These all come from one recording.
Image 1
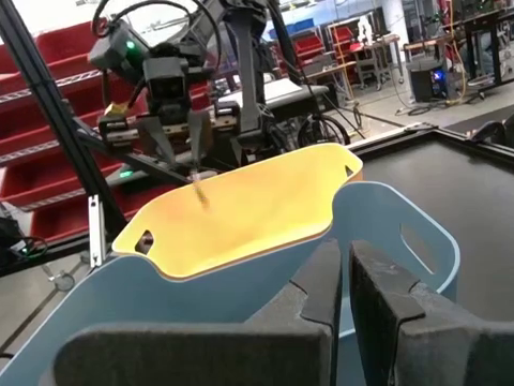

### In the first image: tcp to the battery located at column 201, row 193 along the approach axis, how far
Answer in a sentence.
That'd be 389 mm.

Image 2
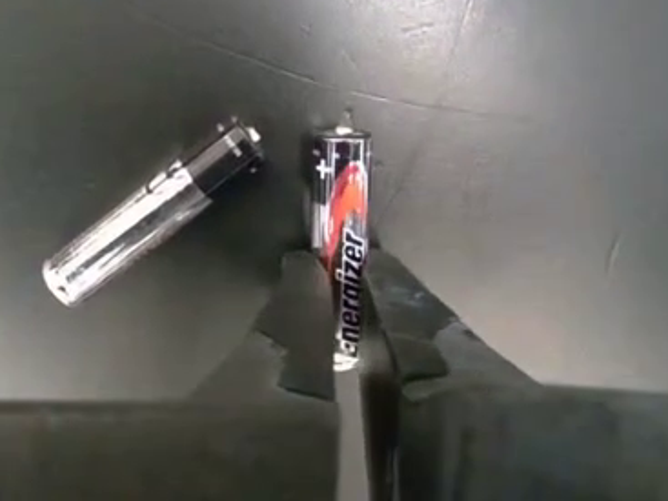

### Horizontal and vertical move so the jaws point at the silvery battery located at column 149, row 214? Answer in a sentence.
Shift 31 mm to the left and 12 mm up.

